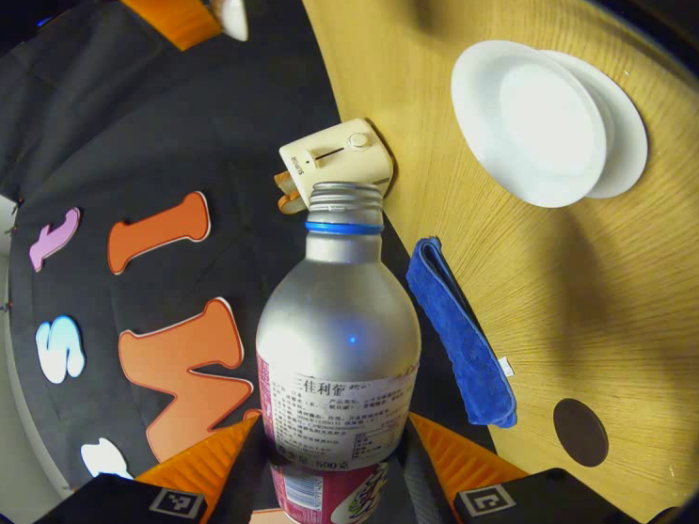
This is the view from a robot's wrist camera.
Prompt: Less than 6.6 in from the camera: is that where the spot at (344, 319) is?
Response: yep

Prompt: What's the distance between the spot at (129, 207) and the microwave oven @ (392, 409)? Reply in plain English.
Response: The camera can't see the microwave oven from here.

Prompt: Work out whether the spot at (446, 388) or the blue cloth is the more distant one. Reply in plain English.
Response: I think the spot at (446, 388).

